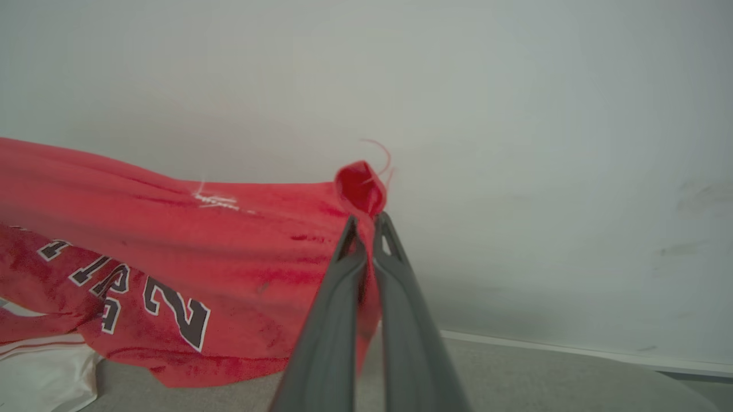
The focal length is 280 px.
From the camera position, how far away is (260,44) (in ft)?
0.802

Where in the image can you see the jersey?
(228, 240)

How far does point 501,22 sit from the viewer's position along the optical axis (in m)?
0.212

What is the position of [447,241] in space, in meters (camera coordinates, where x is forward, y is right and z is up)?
(0.362, 0.107, -0.050)

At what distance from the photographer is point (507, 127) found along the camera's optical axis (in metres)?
0.262

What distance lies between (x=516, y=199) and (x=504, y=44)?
0.162m

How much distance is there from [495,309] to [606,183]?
0.247 m

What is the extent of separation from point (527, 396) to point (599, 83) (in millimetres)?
276

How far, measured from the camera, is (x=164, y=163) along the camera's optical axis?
0.342 meters

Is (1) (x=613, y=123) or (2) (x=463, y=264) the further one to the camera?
(2) (x=463, y=264)

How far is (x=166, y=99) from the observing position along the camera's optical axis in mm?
288

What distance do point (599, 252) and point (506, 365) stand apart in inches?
7.70

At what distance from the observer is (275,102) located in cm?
27.6

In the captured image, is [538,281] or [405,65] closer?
[405,65]

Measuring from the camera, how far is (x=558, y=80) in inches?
9.13

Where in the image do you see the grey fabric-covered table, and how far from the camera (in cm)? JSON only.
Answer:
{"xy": [516, 378], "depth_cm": 25.5}

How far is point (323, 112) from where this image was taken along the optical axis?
277mm

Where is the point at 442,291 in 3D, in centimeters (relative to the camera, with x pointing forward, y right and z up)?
(42.9, 12.0, -13.7)

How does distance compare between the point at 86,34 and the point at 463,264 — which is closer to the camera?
the point at 86,34
